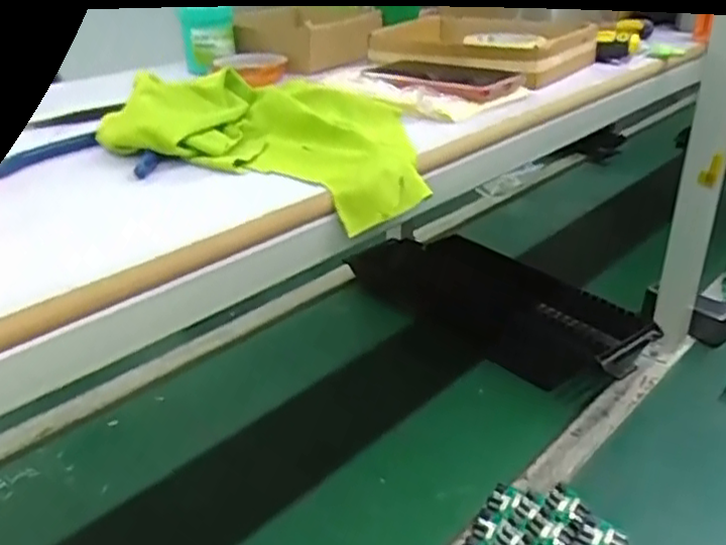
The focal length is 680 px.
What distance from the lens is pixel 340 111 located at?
23.06 inches

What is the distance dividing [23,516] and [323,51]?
65.4 cm

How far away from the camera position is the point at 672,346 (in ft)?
3.44

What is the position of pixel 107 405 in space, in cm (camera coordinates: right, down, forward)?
(-37.5, 19.5, 99.5)

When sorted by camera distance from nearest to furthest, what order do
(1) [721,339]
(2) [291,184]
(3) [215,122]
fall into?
(2) [291,184] < (3) [215,122] < (1) [721,339]

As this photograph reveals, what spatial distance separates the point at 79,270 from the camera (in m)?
0.51

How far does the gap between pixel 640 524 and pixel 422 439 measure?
32.6 centimetres

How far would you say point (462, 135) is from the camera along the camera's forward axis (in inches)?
23.27

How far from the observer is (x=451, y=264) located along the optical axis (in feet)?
3.75

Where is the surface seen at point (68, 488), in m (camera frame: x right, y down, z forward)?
(-0.359, 0.263, 0.825)

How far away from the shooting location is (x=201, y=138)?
0.50m

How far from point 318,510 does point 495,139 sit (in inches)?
18.62

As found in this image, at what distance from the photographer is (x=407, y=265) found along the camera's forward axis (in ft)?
4.01

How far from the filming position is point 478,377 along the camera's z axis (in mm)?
989

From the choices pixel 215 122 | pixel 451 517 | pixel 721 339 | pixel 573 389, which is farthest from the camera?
pixel 721 339

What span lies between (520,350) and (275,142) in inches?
27.32

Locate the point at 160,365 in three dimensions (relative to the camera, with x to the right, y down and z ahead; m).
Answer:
(-0.314, 0.145, 1.053)

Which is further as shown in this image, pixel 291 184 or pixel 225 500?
pixel 225 500

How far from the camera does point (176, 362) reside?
3.554 ft

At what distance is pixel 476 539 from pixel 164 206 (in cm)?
47.4

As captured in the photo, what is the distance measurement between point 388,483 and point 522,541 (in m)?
0.19

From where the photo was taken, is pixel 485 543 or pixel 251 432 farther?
pixel 251 432

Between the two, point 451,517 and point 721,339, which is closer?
point 451,517
